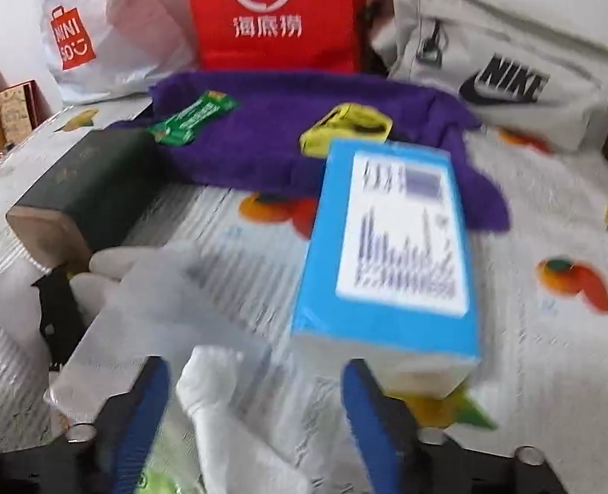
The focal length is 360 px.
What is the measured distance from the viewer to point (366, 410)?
0.299 ft

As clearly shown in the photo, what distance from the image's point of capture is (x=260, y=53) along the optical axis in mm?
439

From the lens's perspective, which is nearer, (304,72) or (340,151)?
(340,151)

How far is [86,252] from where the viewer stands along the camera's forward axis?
217 mm

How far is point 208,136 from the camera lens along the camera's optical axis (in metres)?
0.36

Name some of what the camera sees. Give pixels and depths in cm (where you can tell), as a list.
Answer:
- grey Nike bag (497, 64): 34.5 cm
- blue box (392, 255): 17.3 cm
- crumpled white cloth (223, 418)

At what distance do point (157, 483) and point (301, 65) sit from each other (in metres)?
0.47

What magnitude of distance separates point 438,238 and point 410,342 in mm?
64

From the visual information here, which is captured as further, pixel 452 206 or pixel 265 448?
pixel 452 206

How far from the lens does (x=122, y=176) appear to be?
0.796 feet

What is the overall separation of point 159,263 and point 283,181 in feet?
0.42

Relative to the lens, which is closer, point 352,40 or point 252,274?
point 252,274

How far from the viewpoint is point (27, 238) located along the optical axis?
8.55 inches

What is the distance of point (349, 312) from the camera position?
0.504ft

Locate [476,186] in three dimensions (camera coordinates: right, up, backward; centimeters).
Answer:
(14.1, 5.0, -26.5)

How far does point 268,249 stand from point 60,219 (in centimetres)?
14.8

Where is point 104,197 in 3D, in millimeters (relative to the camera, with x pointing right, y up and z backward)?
(-142, 38, -228)

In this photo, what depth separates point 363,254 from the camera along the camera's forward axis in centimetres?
17.4
